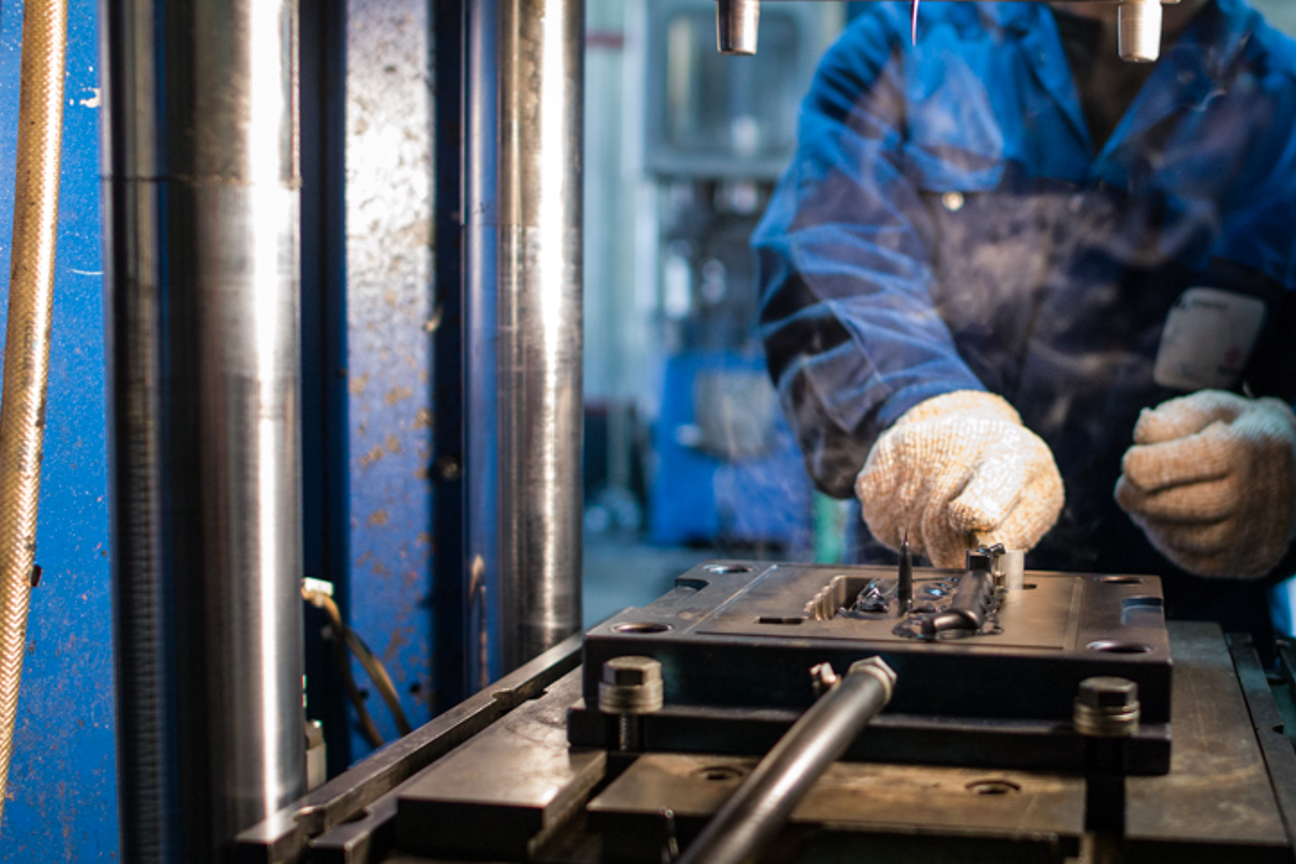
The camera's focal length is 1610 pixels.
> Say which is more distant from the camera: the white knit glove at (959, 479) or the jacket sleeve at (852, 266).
the jacket sleeve
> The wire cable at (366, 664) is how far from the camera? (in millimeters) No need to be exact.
904mm
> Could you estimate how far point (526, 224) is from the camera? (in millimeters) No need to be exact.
893mm
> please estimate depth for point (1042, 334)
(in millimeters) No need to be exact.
1167mm
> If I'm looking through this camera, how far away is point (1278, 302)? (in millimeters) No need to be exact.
1138mm
